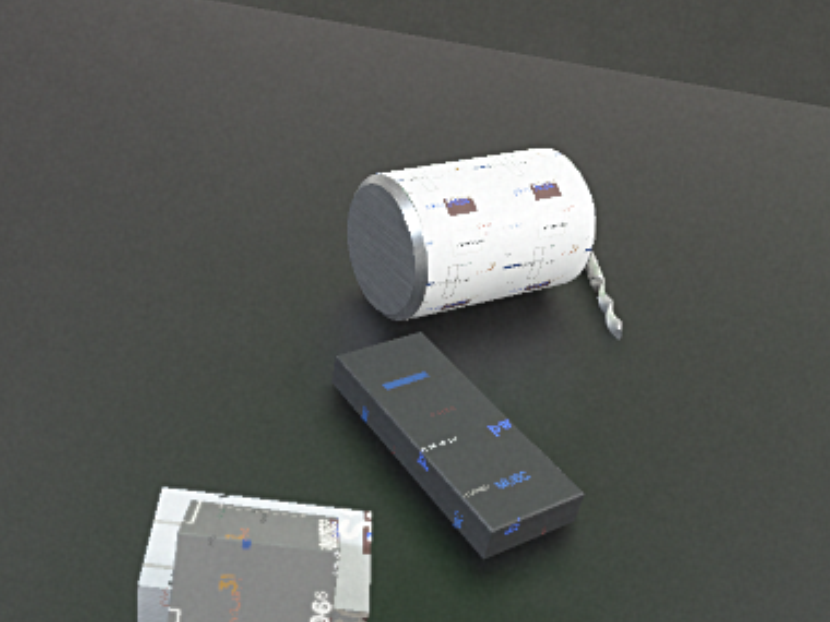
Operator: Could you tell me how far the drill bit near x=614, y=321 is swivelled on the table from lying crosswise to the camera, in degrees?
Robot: 85
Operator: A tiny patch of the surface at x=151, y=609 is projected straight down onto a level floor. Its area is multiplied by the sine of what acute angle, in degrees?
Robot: 0
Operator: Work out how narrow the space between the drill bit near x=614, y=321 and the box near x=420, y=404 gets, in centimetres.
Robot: 10.6
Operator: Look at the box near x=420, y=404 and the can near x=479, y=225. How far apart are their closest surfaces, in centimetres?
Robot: 1.1
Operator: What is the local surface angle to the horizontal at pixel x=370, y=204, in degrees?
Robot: 90
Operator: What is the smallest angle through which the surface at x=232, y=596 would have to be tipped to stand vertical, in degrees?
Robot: 30
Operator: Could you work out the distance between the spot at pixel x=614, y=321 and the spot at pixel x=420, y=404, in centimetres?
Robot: 14.6
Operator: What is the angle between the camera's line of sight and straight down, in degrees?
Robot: 55
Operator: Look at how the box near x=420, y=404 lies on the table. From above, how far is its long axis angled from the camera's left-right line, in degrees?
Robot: 55
